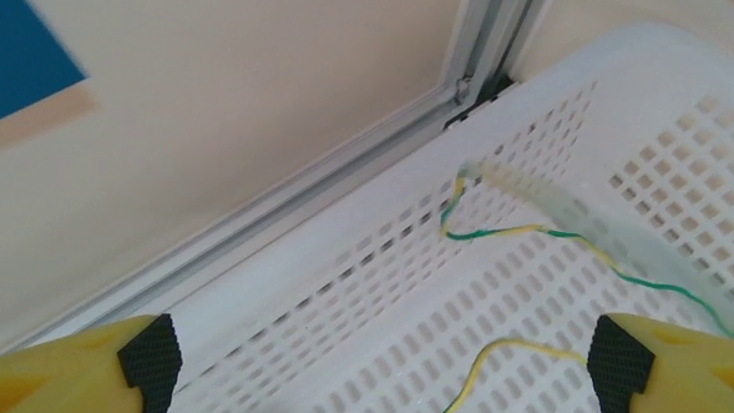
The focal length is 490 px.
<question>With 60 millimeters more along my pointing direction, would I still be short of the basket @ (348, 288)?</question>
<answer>Yes.</answer>
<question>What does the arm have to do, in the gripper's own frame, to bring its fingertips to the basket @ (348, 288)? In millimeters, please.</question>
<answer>left 13; down 73; forward 99</answer>
